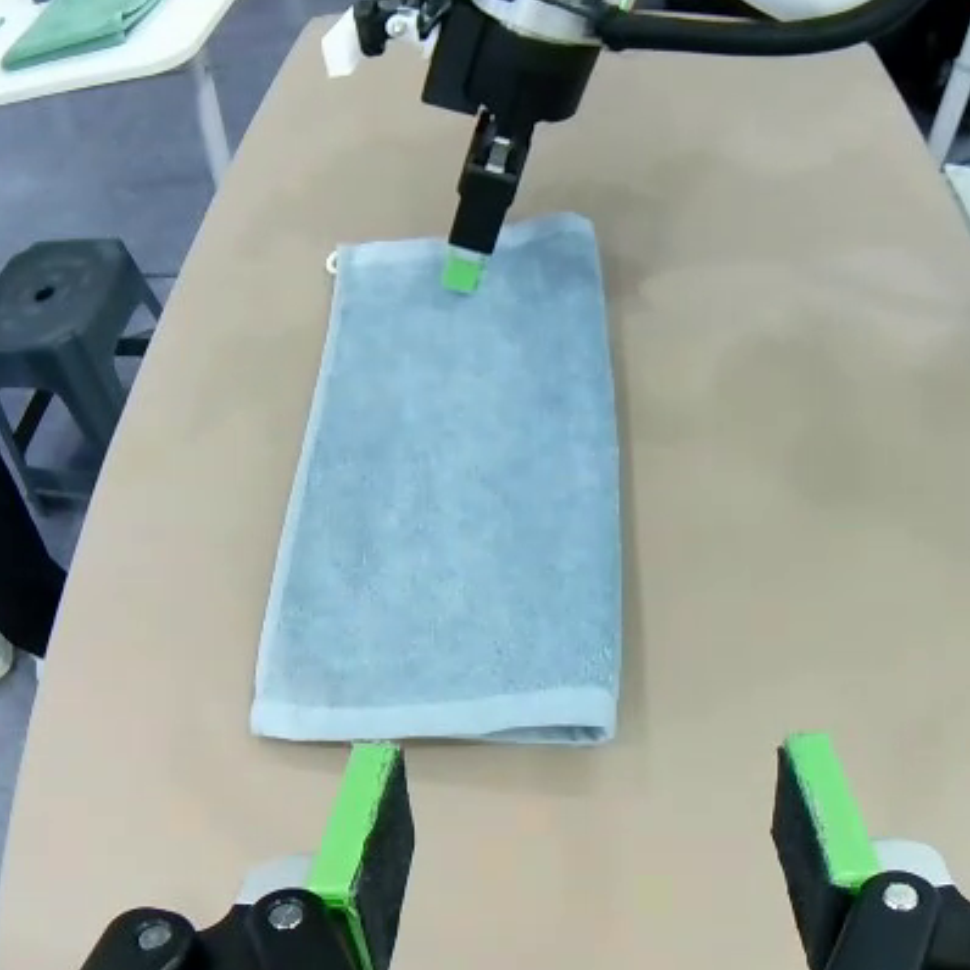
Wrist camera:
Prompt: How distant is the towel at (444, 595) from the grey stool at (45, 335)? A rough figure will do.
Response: ~111 cm

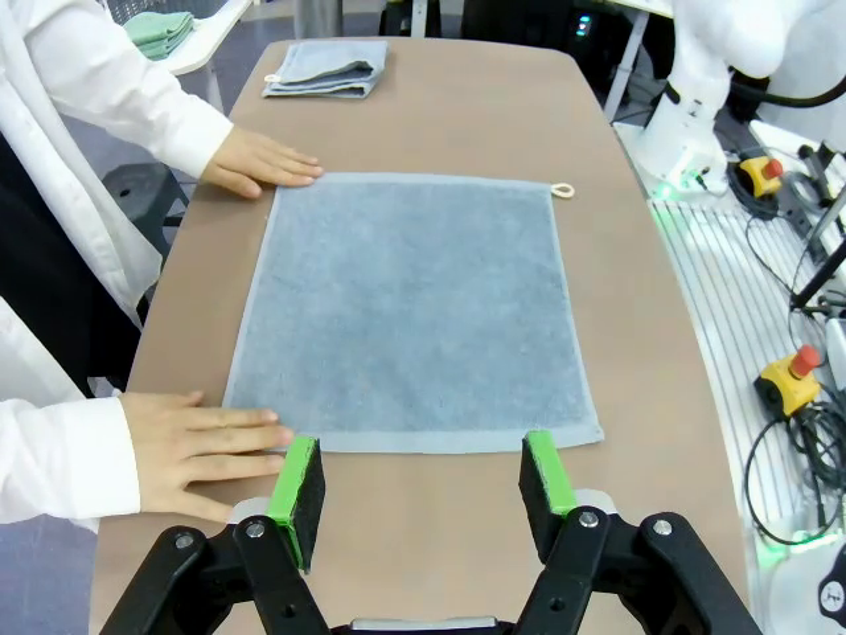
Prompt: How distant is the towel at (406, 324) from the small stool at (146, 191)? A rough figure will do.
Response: ~117 cm

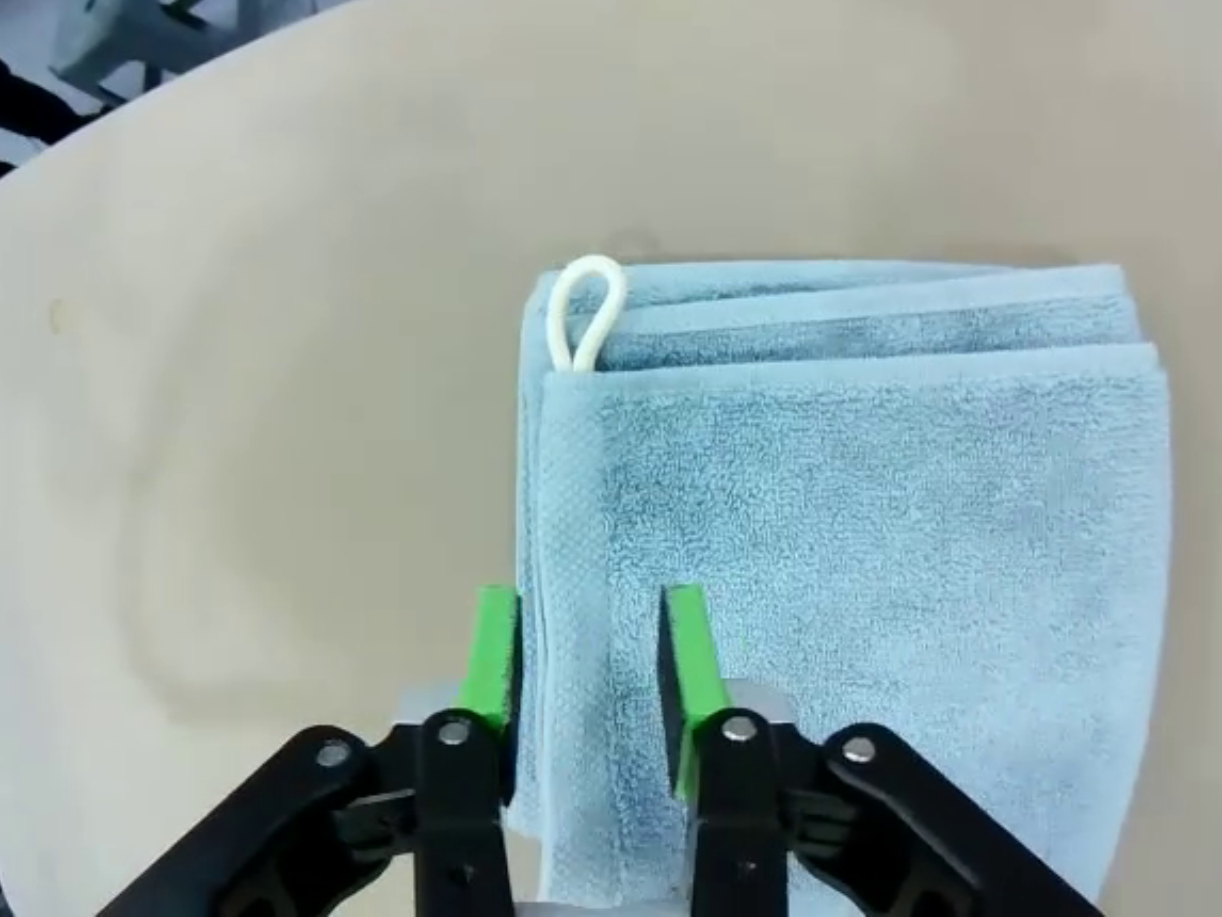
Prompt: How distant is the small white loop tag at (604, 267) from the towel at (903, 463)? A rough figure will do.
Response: ~9 cm

